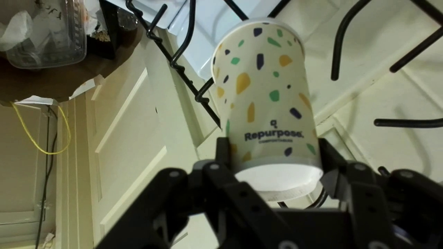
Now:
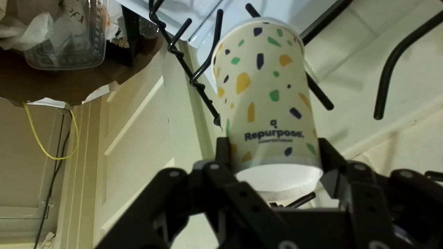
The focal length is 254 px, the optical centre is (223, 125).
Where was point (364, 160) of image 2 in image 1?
[334, 121]
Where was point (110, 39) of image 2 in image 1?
[90, 34]
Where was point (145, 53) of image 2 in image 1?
[126, 45]
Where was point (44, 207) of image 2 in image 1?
[40, 210]
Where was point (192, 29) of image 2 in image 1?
[170, 17]
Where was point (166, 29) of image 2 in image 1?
[143, 17]
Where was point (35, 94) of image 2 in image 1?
[22, 93]
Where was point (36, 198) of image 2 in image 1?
[31, 201]
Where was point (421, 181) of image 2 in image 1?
on the gripper
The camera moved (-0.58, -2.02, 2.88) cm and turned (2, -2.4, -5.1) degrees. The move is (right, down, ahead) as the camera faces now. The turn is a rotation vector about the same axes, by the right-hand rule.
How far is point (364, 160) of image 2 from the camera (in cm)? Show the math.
Match in image 1: (334, 121)
Lens distortion: small
With the camera's turn undone = (334, 121) rotated by (-2, 2.4, 5.1) degrees = (347, 140)
Shift in y = 140 − 160 = -20 px
Pixels from centre = 140 − 125 = 15 px
Depth = (focal length × move down − pixels from centre × move ahead) / shift = (254 × (-2.02) − 15 × 2.88) / (-20) = (-513.08 − 43.2) / (-20) = -556.28 / (-20) = 27.8 cm
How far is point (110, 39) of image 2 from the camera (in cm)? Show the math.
Match in image 1: (90, 34)
Lens distortion: small
With the camera's turn undone = (90, 34) rotated by (-2, 2.4, 5.1) degrees = (113, 35)
Shift in y = 35 − 39 = -4 px, too small to triangulate
Estimated depth ≈ 60.7 cm
